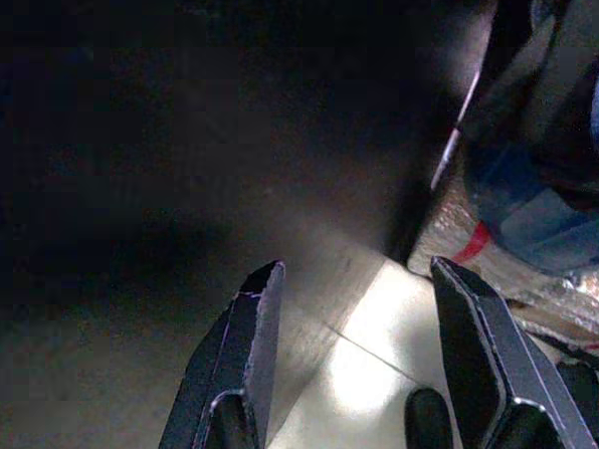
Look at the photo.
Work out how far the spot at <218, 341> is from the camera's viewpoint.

Somewhere near 7.9 cm.

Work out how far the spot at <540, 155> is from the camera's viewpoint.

Somewhere near 16.3 cm.

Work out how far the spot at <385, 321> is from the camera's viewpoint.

Somewhere near 66.4 cm.

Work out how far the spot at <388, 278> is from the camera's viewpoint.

Somewhere near 68.4 cm.

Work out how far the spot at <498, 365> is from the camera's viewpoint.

Somewhere near 7.0 cm.

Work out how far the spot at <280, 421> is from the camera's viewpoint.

Somewhere near 60.5 cm.

